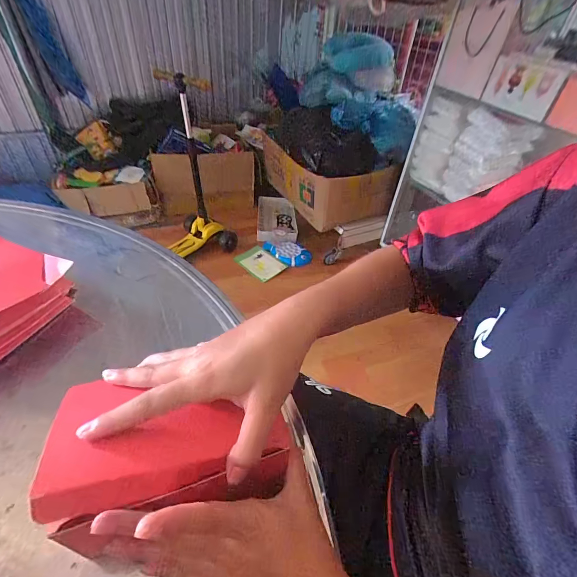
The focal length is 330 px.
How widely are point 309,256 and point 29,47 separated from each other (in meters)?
1.795

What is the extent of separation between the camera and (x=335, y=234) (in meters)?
1.780

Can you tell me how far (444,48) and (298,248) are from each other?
1.044 meters

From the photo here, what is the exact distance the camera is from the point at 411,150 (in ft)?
4.911

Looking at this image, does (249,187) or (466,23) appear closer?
(466,23)

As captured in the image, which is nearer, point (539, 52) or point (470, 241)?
point (470, 241)

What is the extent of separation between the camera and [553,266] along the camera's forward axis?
202 millimetres

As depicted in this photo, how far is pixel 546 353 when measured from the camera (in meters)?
0.192

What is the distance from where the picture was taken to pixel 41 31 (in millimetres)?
1676

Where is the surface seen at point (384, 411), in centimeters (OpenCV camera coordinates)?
(14.0, 17.9, 47.9)

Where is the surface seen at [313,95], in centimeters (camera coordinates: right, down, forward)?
(13.2, -102.3, 174.9)

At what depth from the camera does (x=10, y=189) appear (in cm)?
206.7

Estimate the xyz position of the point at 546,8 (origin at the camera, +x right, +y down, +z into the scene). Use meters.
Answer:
(0.787, -0.852, 1.006)

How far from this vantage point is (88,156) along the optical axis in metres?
1.749

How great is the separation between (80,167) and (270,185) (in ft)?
3.441

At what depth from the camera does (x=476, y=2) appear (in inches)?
41.76

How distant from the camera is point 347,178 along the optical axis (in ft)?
5.005

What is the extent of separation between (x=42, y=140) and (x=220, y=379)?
8.231 ft

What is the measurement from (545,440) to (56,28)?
2.466m

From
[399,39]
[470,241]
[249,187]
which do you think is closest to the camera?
[470,241]

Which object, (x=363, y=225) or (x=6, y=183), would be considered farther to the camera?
(x=6, y=183)

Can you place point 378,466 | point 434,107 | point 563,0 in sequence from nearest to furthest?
1. point 378,466
2. point 563,0
3. point 434,107

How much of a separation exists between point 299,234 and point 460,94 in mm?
942
